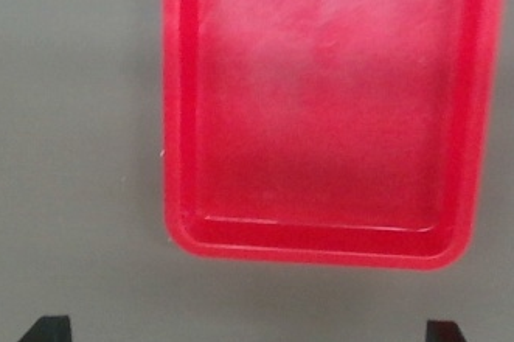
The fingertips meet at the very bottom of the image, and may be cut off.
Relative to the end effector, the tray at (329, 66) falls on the right.
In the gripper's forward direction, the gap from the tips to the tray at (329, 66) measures 35.6 centimeters.
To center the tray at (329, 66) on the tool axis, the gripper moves 4.4 centimeters to the right and 6.0 centimeters up.
